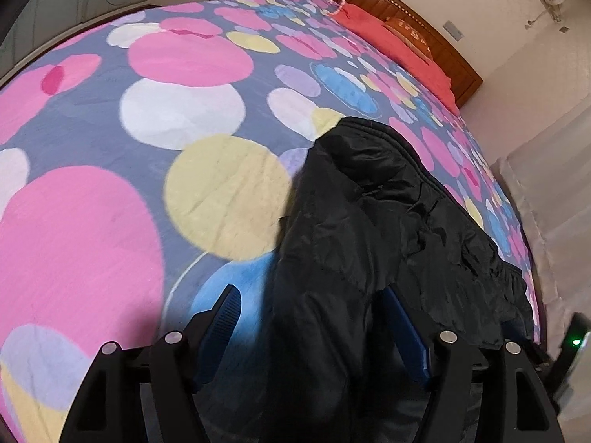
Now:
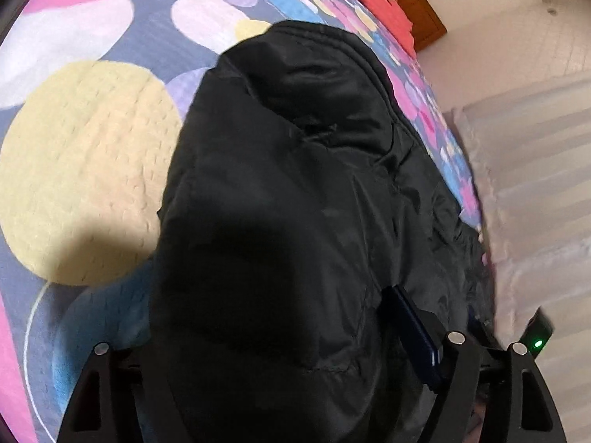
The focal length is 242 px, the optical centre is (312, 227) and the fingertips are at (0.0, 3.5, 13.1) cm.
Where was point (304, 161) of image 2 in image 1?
[364, 207]
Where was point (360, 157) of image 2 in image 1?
[397, 205]
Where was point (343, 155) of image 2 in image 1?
[387, 204]
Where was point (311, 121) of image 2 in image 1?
[367, 182]
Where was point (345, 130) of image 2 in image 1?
[388, 188]
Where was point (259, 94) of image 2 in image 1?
[337, 166]
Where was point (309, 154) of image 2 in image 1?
[367, 203]
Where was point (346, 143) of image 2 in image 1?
[388, 196]
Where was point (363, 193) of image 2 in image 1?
[401, 228]
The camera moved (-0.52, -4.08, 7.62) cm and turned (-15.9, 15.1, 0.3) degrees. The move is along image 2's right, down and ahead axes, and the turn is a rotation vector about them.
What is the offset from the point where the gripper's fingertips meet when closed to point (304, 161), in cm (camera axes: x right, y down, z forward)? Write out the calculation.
Match in image 1: (364, 207)
Lens distortion: too large to triangulate
Depth by eye ~ 11.7 cm
Right of the camera = (x - centre x) * depth / focal length = (304 - 312) * 11.7 / 242 = -0.4 cm
Down from the camera = (y - centre y) * depth / focal length = (161 - 227) * 11.7 / 242 = -3.2 cm
Offset = (right, down, depth) - fingertips = (-0.4, -3.2, 11.7) - (0.0, 3.5, 13.1) = (-0.4, -6.7, -1.4) cm
Between the fingers? no
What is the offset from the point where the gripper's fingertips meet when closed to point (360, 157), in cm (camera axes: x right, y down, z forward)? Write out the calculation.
Match in image 1: (397, 205)
Lens distortion: too large to triangulate
Depth by eye ~ 14.3 cm
Right of the camera ~ 2.9 cm
Down from the camera ~ -4.3 cm
Offset = (right, down, depth) - fingertips = (2.9, -4.3, 14.3) - (0.0, 3.5, 13.1) = (2.9, -7.8, 1.2) cm
Between the fingers? no
